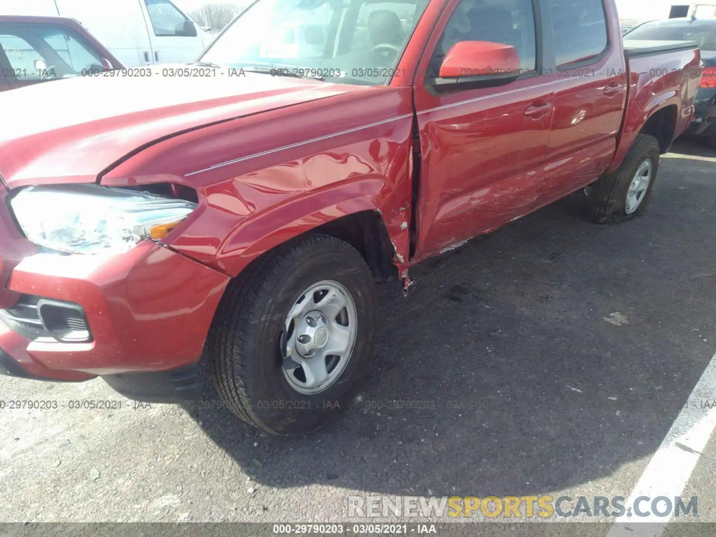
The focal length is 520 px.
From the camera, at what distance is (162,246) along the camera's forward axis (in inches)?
63.2

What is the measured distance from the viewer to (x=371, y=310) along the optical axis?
2.41 meters

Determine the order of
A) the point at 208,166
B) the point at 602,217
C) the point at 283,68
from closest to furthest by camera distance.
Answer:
1. the point at 208,166
2. the point at 283,68
3. the point at 602,217

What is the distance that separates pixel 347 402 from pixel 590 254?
2.61m

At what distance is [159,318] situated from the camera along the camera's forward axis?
65.8 inches

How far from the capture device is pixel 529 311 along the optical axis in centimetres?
327

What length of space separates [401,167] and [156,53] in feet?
21.4

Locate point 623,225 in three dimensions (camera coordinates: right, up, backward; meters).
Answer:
(2.37, 0.38, -4.67)

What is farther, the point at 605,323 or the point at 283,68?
the point at 605,323

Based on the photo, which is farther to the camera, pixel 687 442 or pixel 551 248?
pixel 551 248

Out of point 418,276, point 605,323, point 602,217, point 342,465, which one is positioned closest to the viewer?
point 342,465

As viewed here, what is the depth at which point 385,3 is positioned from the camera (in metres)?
2.63

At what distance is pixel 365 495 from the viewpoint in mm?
2047

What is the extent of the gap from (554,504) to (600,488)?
0.71 feet

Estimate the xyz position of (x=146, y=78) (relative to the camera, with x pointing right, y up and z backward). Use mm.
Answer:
(-1070, 959, -2641)

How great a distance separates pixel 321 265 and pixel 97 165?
0.87 metres

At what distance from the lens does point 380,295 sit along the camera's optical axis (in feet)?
11.5

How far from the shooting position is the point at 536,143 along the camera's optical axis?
10.1 feet

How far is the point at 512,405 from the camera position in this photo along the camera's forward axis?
97.5 inches

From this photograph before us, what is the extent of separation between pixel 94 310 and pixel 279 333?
0.67 meters

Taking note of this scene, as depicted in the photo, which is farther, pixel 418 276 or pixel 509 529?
pixel 418 276

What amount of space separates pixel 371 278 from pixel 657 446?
1.43m

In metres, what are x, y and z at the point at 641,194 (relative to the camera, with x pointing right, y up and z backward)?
(2.59, 0.68, -4.78)
